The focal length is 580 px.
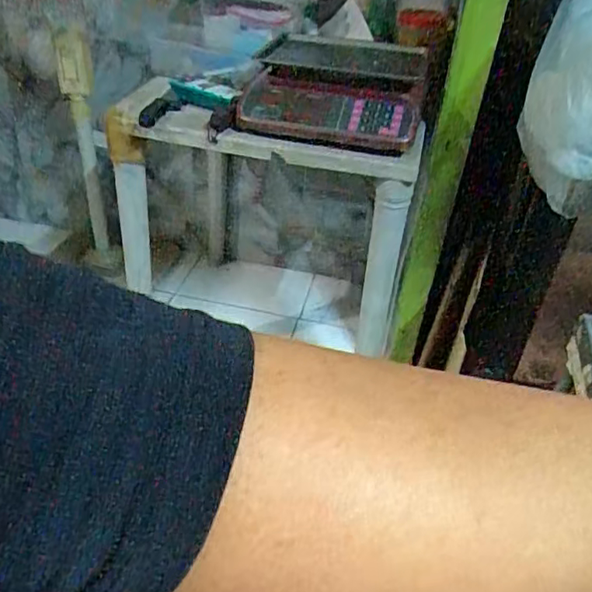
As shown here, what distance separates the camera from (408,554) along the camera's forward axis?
12.3 centimetres

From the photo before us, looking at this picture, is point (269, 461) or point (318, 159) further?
point (318, 159)

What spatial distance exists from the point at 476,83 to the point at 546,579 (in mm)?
1175

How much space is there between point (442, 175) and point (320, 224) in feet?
2.12

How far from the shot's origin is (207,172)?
5.650 feet

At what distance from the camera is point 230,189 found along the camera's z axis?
5.873ft

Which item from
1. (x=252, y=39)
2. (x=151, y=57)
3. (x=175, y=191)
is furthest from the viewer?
(x=175, y=191)

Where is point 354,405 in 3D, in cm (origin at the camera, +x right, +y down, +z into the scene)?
(1.4, 2.6, 13.6)

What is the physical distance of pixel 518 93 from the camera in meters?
1.04

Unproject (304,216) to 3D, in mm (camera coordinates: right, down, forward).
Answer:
(26, -254, 1842)

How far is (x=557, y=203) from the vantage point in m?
0.95

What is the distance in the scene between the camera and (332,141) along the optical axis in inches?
41.26

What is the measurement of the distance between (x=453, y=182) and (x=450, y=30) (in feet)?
1.08

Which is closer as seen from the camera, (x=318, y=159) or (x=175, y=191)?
(x=318, y=159)

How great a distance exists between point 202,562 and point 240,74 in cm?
125.4

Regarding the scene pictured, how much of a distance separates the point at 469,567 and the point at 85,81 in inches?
59.30

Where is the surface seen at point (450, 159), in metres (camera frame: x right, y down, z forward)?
(0.324, -0.285, 1.209)

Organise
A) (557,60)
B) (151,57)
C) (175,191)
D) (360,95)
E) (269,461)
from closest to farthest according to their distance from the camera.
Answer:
1. (269,461)
2. (557,60)
3. (360,95)
4. (151,57)
5. (175,191)

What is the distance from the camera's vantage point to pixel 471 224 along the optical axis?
126.7cm

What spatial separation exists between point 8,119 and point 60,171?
199 mm

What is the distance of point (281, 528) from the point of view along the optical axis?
11.8 centimetres

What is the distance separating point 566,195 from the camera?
0.93 metres

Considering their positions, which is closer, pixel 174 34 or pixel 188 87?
pixel 188 87
